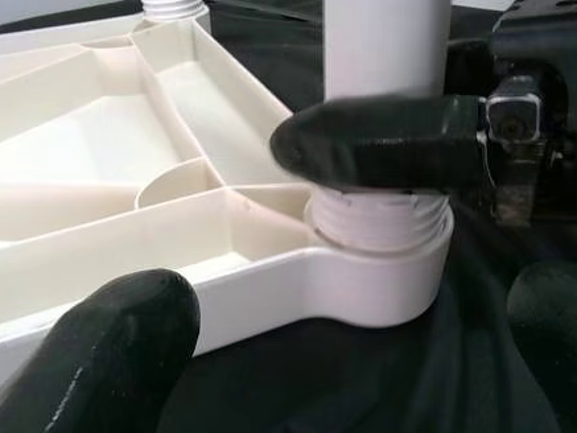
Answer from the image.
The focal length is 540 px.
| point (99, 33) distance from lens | 0.362 metres |
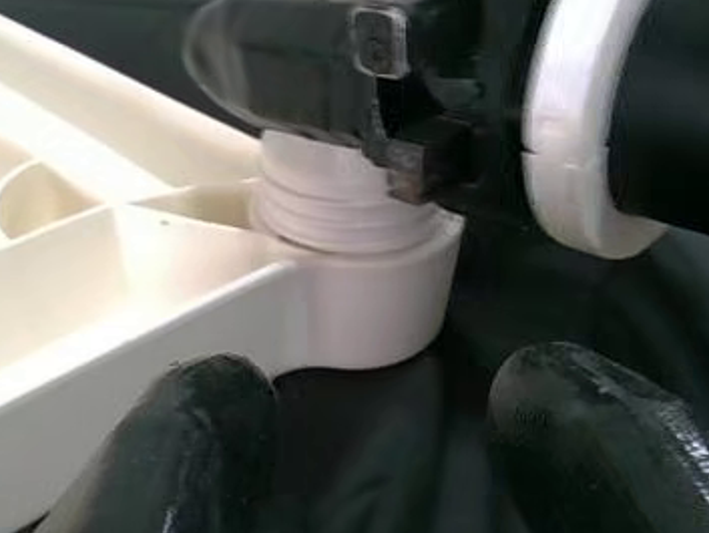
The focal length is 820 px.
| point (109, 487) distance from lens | 0.065 metres |
